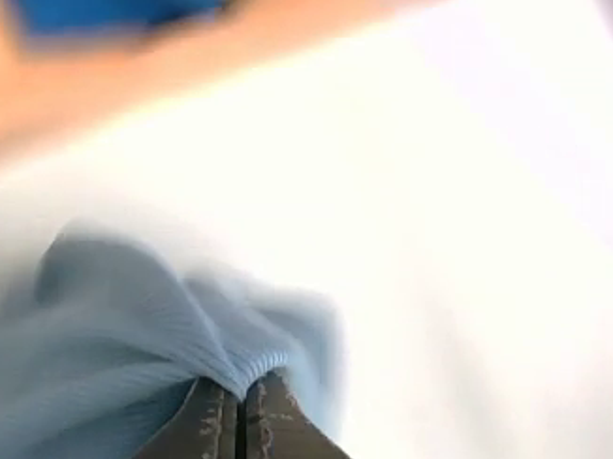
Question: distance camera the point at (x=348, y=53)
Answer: 58.4 centimetres.

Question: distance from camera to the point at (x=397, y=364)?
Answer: 49.2 centimetres.

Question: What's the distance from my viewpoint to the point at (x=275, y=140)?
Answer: 51.5 centimetres.

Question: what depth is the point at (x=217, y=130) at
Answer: 49.4 centimetres.

